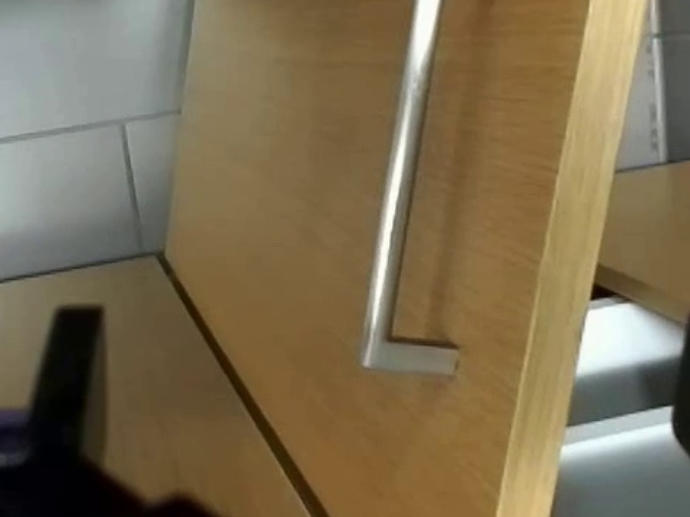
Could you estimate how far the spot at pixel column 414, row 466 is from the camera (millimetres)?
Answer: 423 millimetres.
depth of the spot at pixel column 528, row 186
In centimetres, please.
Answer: 37.0 centimetres.
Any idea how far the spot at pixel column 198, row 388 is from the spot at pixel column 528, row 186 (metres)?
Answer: 0.347 metres.
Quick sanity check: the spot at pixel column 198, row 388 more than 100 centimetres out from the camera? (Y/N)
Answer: N.
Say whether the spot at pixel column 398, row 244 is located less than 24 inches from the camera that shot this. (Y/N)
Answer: Y.
